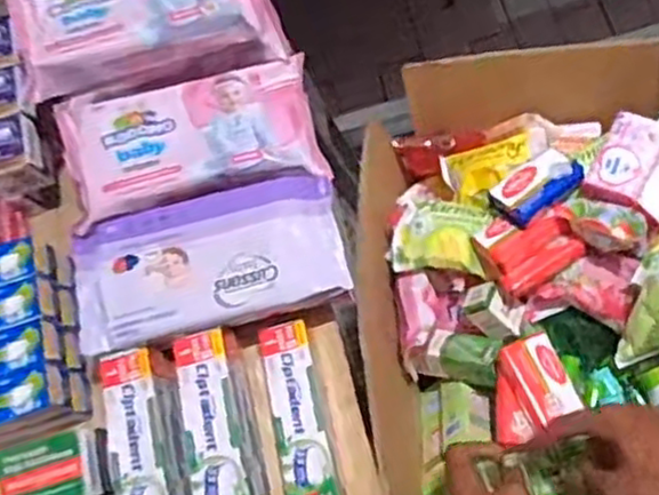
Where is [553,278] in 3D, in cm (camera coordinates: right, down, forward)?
(19.0, 2.6, 61.5)

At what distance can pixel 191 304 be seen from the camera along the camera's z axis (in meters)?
0.568

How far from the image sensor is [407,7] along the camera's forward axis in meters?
1.576

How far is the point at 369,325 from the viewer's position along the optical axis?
63.5 cm

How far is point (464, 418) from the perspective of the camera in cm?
63.2

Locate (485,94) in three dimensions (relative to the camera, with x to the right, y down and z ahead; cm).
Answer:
(15.1, -14.7, 70.3)

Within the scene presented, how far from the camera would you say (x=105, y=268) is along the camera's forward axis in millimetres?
594

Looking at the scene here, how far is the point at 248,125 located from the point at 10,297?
0.696 ft

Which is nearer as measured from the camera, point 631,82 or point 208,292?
point 208,292

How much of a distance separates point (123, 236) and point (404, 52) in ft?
3.706

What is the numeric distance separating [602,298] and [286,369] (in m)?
0.272

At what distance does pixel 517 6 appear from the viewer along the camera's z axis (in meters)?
1.545

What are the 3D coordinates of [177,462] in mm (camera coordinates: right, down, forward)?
(-97, 145, 546)

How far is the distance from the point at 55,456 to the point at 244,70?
1.002 feet

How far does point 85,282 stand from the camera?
0.600 metres

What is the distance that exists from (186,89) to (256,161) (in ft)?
0.279

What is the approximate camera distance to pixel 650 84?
64.6 centimetres

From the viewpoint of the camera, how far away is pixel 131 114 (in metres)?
0.618

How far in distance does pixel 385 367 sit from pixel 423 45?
3.595ft
